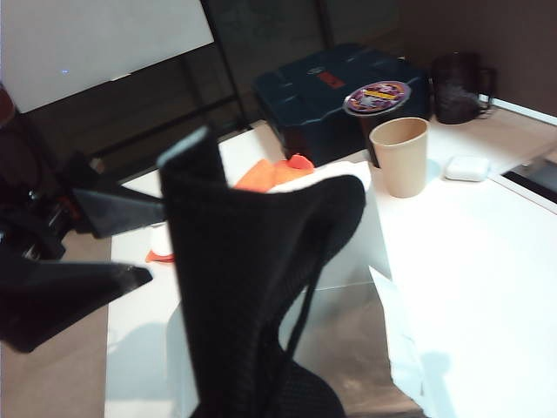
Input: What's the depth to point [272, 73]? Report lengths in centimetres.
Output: 93.4
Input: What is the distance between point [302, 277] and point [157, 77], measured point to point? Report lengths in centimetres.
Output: 265.9
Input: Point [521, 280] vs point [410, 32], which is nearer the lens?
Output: point [521, 280]
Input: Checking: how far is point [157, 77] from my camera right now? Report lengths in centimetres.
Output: 249.7
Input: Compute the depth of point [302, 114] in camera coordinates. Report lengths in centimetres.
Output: 69.0
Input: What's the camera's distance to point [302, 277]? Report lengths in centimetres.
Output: 10.4
